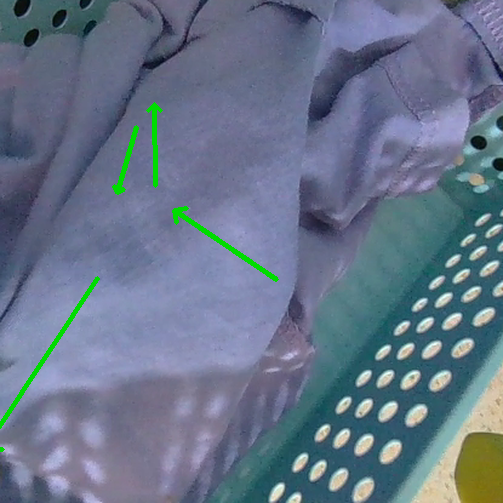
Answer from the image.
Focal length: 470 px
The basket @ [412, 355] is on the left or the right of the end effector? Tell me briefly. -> Right, that's it.
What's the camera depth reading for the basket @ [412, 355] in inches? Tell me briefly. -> Around 7.3 in.
